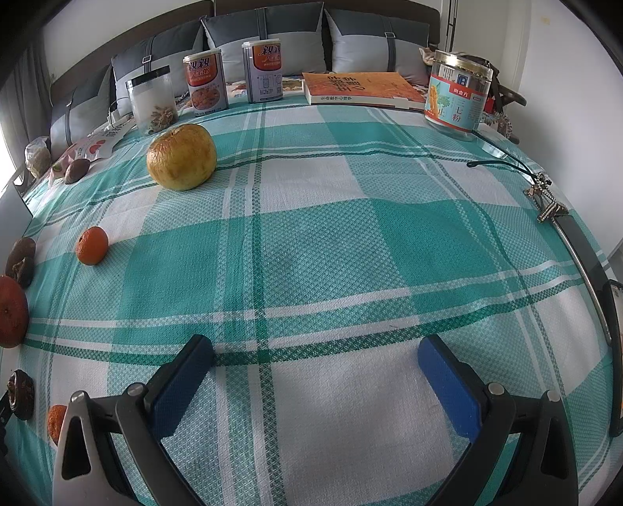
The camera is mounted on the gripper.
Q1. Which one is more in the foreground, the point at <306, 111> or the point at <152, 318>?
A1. point at <152, 318>

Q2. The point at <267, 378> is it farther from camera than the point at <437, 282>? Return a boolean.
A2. False

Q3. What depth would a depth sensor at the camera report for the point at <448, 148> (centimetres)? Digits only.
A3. 24.2

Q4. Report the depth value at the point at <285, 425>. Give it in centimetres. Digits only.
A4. 8.3

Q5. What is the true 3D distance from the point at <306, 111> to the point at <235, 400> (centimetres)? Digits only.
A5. 35.0

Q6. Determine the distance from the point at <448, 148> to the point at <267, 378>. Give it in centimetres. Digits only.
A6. 30.1

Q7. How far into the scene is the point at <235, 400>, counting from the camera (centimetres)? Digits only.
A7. 9.0

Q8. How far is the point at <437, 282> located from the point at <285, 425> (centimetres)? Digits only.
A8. 11.0

